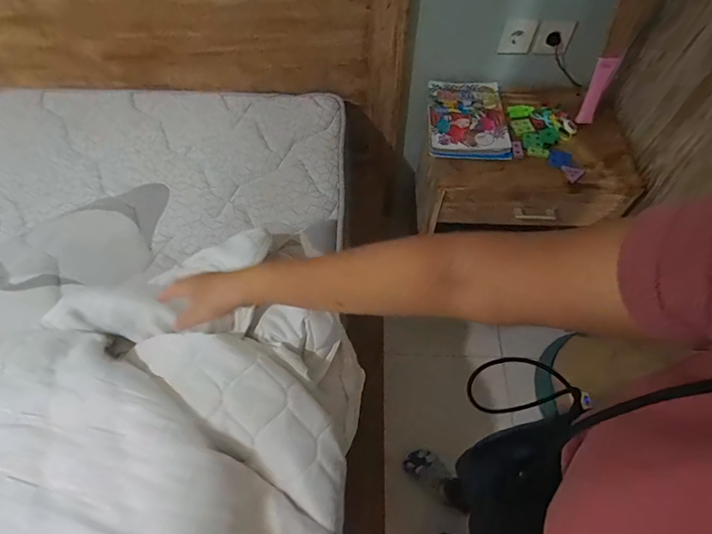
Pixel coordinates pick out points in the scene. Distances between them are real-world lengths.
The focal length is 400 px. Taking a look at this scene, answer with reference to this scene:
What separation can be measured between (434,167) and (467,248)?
0.690m

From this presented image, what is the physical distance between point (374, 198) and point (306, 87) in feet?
1.395

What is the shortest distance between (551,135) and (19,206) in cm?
134.8

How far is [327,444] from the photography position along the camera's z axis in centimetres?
61.8

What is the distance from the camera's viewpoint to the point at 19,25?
1030 mm

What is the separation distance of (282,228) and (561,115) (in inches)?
31.42

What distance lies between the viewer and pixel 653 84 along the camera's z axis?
0.982 m

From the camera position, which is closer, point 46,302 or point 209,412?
point 209,412

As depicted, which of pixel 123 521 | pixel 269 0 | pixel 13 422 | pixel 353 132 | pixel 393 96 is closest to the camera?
pixel 123 521

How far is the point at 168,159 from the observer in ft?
3.418

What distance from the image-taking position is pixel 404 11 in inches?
39.73

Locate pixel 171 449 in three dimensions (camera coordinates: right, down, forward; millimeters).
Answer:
(-251, 248, 537)

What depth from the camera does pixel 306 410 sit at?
0.630 meters

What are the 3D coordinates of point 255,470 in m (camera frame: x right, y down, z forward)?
(-0.150, 0.303, 0.589)

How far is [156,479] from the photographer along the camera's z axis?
510mm

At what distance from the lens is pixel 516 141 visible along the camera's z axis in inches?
39.81

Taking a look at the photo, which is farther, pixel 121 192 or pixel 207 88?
pixel 207 88

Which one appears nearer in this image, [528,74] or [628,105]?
[628,105]

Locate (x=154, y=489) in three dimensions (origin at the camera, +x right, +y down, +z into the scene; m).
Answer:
(-0.257, 0.283, 0.503)

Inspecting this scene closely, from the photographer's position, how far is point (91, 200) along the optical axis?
0.993 m

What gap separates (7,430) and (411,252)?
0.580m

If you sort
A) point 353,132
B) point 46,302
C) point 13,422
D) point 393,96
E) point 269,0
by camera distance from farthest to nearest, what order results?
point 353,132
point 393,96
point 269,0
point 46,302
point 13,422

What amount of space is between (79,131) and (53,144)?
0.074 metres
